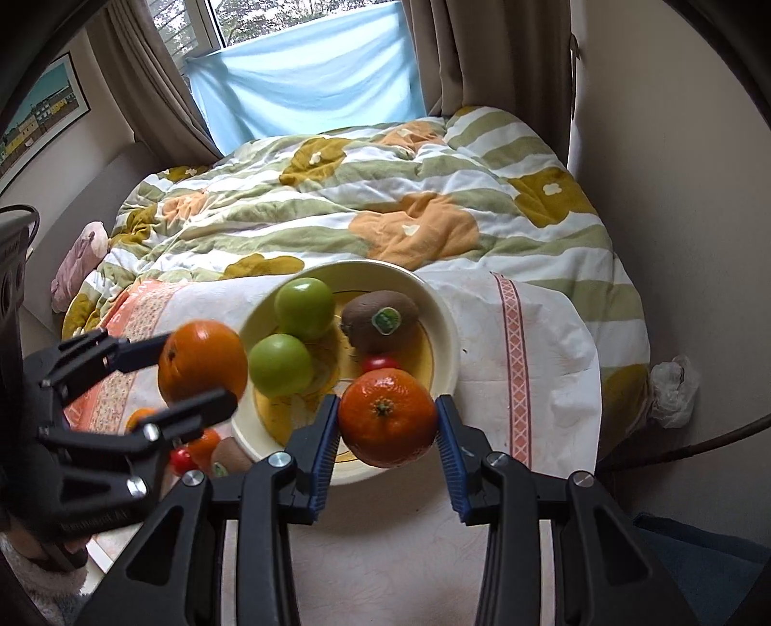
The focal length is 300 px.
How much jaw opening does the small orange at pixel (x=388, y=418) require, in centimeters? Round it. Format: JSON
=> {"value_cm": 4}
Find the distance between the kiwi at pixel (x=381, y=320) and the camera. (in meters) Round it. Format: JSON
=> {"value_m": 0.22}
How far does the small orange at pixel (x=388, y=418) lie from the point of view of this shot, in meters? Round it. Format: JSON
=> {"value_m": 0.10}
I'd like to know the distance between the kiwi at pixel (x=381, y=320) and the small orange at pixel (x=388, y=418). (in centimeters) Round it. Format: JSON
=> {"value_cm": 13}
